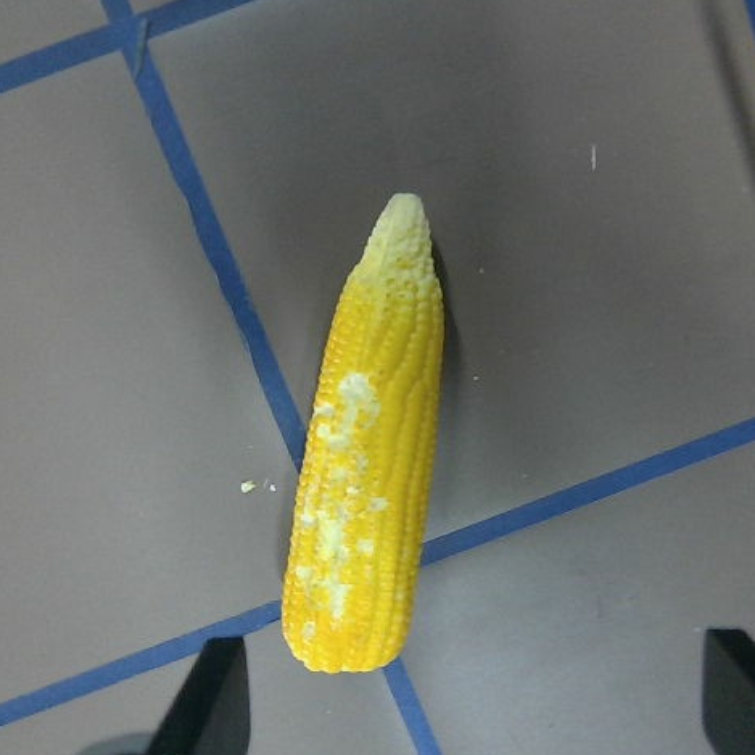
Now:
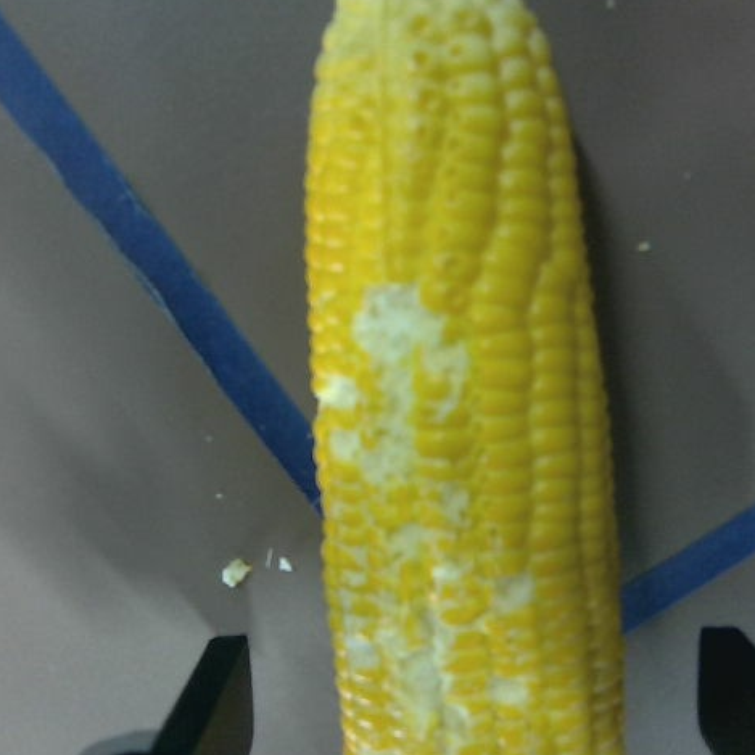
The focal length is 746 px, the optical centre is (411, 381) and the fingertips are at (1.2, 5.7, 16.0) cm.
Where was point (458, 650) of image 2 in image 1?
[349, 524]
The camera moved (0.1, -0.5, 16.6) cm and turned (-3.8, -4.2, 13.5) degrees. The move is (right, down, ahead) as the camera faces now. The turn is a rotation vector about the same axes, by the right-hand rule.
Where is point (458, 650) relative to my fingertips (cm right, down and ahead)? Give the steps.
Match in image 1: (349, 524)
Lens distortion: small
Corrected for the turn = (349, 524) rotated by (3.8, 4.2, -13.5) degrees = (433, 477)
Disparity in y = 477 - 650 = -173 px
Pixels from centre = 477 - 381 = 96 px
Depth = (focal length · move down - pixels from centre · move ahead) / disparity = (746 · (-0.5) - 96 · 16.6) / (-173) = (-373 - 1593.6) / (-173) = -1966.6 / (-173) = 11.4 cm
Right of the camera = (x - centre x) · depth / focal length = (458 - 411) · 11.4 / 746 = 0.7 cm
Down from the camera = (y - centre y) · depth / focal length = (650 - 381) · 11.4 / 746 = 4.1 cm
From the fingertips = (right, down, depth) - fingertips = (0.7, 4.1, 11.4) - (1.2, 5.7, 16.0) = (-0.5, -1.6, -4.6) cm
If I closed now, would that point be between the fingertips? no
